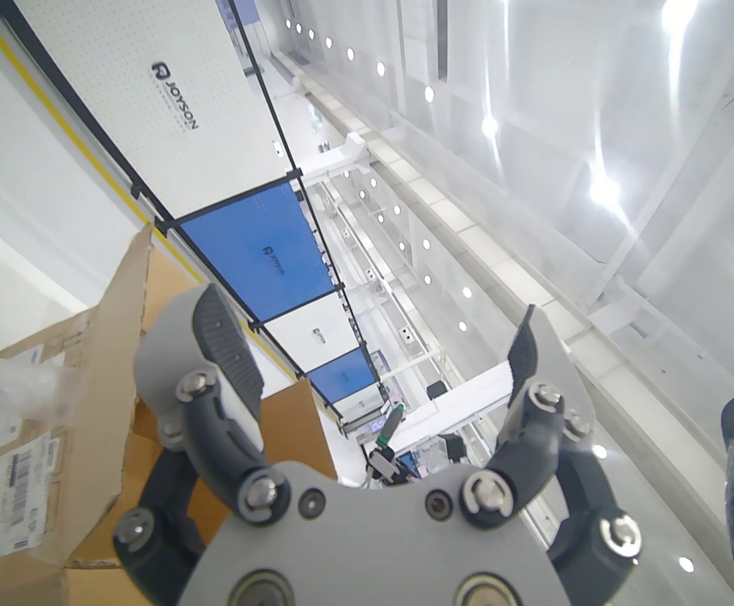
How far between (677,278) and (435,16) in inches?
216.54

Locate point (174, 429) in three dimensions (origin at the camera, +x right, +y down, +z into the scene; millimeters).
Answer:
(-52, 34, 81)

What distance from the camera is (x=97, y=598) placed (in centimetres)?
18.2

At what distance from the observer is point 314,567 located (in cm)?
5.3

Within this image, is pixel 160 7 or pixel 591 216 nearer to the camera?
pixel 160 7

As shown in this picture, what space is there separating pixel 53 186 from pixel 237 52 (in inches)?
53.84

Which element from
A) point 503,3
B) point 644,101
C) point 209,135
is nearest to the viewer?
point 209,135

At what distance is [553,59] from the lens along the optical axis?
12.056 ft

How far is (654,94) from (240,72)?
4.33 m

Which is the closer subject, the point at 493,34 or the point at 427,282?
the point at 493,34

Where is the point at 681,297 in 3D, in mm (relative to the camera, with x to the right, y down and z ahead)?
(4149, -64, 3622)

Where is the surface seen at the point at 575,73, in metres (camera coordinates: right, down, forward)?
(2.709, -2.991, 3.537)

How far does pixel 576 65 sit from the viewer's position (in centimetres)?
348.4

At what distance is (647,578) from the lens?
13.188 ft

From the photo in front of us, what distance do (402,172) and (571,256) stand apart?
4117 mm

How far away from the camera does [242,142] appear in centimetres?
216.8

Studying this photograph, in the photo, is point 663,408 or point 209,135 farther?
point 663,408

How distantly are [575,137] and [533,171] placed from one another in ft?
2.75

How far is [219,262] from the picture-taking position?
2804 mm

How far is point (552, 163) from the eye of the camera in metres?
4.42

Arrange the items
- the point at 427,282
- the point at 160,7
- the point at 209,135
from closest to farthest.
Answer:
the point at 160,7 < the point at 209,135 < the point at 427,282

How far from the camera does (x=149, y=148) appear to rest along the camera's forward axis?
1.97m

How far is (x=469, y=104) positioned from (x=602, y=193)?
9.036 feet
